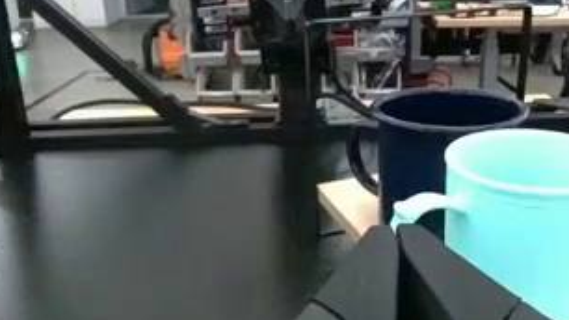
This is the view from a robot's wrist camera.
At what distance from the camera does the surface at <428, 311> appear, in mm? 78 mm from the camera.
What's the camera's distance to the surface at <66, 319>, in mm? Somewhere near 425 mm.
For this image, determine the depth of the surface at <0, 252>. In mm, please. Looks like 519 mm.
